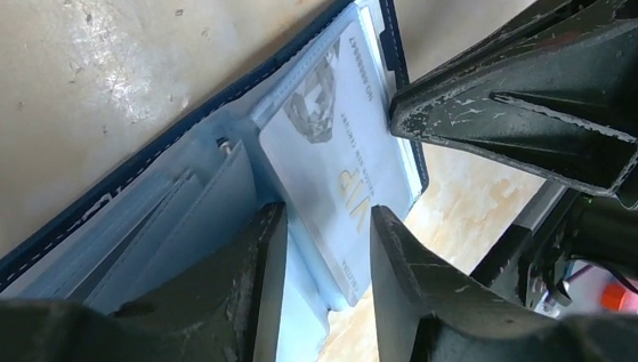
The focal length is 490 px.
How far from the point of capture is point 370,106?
0.554ft

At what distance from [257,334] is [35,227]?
5.3 cm

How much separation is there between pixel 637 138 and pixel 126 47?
15.5 cm

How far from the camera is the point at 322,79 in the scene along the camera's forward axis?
0.478 ft

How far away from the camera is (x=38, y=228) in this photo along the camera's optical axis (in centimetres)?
10.7

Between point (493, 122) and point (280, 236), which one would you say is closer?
point (280, 236)

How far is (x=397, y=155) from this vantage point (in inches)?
7.58

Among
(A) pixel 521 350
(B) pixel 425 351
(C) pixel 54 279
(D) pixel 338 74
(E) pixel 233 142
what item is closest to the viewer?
(A) pixel 521 350

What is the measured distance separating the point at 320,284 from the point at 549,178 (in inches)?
3.52

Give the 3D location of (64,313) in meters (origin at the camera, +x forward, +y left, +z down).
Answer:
(0.034, 0.017, 0.009)

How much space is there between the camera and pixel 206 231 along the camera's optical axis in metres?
0.130

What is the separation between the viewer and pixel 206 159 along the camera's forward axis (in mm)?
125

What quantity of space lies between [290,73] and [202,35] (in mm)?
26

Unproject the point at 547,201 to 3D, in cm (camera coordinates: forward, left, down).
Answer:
(39.0, -18.1, 1.6)

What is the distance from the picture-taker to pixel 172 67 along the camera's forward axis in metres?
0.118

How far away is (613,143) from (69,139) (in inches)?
6.56

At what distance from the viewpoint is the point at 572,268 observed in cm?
51.0

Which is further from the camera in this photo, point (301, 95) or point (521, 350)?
point (301, 95)

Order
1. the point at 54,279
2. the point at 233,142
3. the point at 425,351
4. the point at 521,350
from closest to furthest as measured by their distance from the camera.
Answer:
the point at 521,350, the point at 425,351, the point at 54,279, the point at 233,142

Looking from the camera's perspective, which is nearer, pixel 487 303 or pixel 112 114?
pixel 487 303

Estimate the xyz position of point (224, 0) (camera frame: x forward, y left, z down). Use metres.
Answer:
(0.122, 0.024, -0.046)

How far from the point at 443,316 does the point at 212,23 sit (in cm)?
9.0

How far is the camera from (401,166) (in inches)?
7.76
